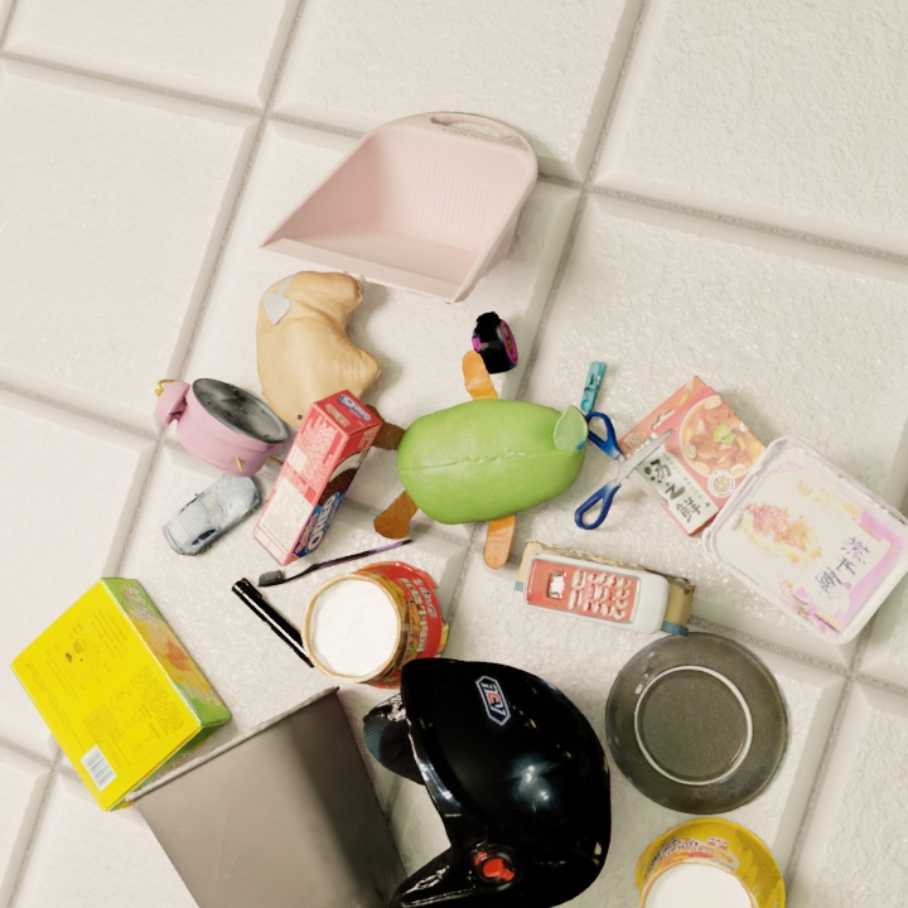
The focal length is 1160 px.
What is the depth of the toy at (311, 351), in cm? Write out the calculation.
Endpoints: (298, 272), (298, 428)
True span ≈ 17.0 cm
Apparent span = 428 - 272 = 156 px
Distance = focal length × true span / apparent span = 1160 × 17.0 / 156 = 126.4 cm
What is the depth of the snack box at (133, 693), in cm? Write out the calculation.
Endpoints: (63, 612), (169, 763)
True span ≈ 20.6 cm
Apparent span = √((169 - 63)² + (763 - 612)²) = 184 px
Distance = focal length × true span / apparent span = 1160 × 20.6 / 184 = 129.9 cm
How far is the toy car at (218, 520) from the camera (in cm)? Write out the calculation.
Endpoints: (170, 548), (255, 480)
True span ≈ 12.2 cm
Apparent span = √((255 - 170)² + (548 - 480)²) = 109 px
Distance = focal length × true span / apparent span = 1160 × 12.2 / 109 = 129.8 cm
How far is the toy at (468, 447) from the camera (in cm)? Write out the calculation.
Endpoints: (480, 354), (379, 534)
True span ≈ 21.1 cm
Apparent span = √((480 - 379)² + (534 - 354)²) = 206 px
Distance = focal length × true span / apparent span = 1160 × 21.1 / 206 = 118.8 cm
